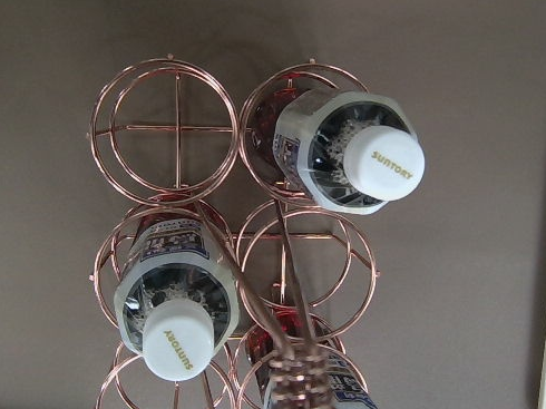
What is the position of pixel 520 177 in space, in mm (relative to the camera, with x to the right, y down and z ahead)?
(212, -23, 446)

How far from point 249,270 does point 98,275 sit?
0.124 meters

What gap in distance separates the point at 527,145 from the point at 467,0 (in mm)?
131

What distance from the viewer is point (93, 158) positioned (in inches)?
16.33

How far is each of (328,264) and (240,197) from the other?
9.5 cm

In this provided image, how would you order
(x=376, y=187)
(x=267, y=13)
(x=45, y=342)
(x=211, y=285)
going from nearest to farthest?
(x=376, y=187)
(x=211, y=285)
(x=267, y=13)
(x=45, y=342)

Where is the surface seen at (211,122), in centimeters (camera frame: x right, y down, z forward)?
(-5.0, -6.7, 41.8)

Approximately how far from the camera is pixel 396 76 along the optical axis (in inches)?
16.69

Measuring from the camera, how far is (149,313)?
0.229 meters

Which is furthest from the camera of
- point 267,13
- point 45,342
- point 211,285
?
point 45,342

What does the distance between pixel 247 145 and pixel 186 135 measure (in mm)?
52

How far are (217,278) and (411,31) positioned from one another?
27.8cm

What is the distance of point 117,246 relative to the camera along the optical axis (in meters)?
0.425

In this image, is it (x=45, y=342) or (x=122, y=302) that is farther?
(x=45, y=342)

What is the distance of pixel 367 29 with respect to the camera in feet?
1.365

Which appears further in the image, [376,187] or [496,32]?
[496,32]

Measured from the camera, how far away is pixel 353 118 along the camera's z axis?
0.786 feet

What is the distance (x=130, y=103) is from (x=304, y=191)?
203mm

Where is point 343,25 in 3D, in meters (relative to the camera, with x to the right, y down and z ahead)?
(0.057, -0.144, 0.414)

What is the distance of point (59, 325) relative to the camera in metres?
0.434

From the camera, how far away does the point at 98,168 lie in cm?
41.6

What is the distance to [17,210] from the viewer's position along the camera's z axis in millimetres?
416

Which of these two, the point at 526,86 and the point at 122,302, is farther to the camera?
the point at 526,86
